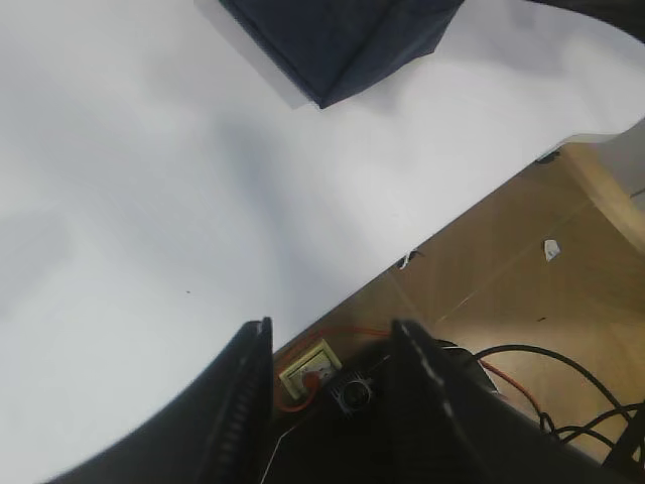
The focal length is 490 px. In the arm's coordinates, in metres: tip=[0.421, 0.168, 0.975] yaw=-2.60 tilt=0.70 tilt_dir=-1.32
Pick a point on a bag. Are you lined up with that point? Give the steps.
Bag: pixel (343, 41)
Spot straight below the gripper: (253, 367)
Offset right in the image ≈ 0.037 m
Offset up in the image ≈ 0.183 m
Image right, in the arm's axes = (cos(yaw), sin(yaw)) = (cos(-2.60), sin(-2.60)) = (-0.857, -0.516)
Image up, in the arm's axes = (-sin(yaw), cos(yaw)) = (0.516, -0.857)
Move = offset right × image right + offset up × image up = 0.037 × (-0.857, -0.516) + 0.183 × (0.516, -0.857) = (0.063, -0.176) m
Target = tip + move = (0.421, 0.168) + (0.063, -0.176) = (0.484, -0.008) m
Distance to move = √(0.063² + (-0.176)²) = 0.187 m
Lined up (within 0.02 m)? 0.187 ≥ 0.02, so no
